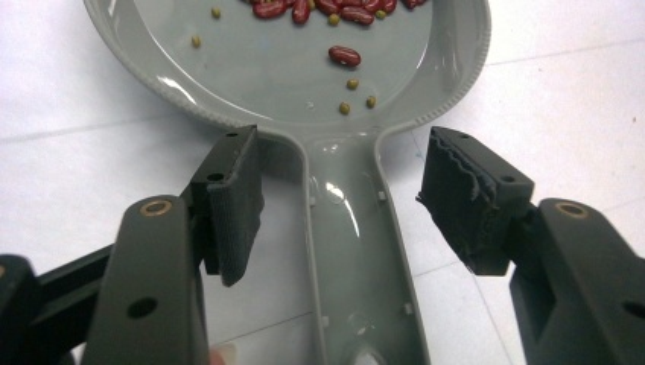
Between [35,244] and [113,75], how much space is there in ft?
0.243

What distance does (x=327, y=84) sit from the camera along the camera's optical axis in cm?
15.9

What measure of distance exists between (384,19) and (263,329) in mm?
164

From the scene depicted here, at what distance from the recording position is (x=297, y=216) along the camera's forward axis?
133 mm

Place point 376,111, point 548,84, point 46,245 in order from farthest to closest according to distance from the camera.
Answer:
point 548,84, point 376,111, point 46,245

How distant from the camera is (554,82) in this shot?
185 mm

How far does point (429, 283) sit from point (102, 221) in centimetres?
12.7

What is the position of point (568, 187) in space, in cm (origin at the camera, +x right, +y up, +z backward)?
(12.0, -0.2, -16.0)

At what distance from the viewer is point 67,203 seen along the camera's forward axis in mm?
120

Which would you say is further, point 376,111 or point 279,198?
point 376,111

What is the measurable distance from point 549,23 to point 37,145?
0.899 ft

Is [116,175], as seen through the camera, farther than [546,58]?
No

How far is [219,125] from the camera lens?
129mm

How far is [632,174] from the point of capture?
0.557 ft

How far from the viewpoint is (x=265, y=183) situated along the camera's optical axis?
0.136 metres

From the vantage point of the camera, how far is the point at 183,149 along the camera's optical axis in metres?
0.135

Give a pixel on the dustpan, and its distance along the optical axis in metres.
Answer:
(305, 69), 0.160 metres

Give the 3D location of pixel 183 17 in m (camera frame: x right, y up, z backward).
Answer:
(-0.067, 0.080, -0.158)
